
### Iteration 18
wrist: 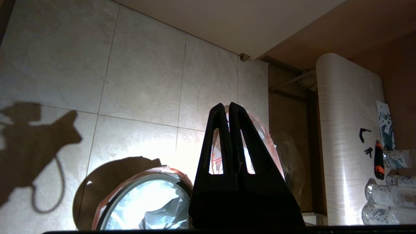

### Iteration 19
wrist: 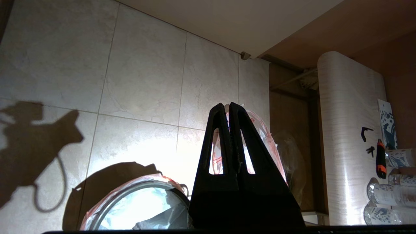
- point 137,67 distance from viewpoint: 88.7 cm
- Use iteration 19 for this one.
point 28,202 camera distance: 62.4 cm
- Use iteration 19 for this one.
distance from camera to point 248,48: 111.9 cm
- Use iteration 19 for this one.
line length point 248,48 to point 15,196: 110.6 cm
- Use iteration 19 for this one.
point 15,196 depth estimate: 61.4 cm
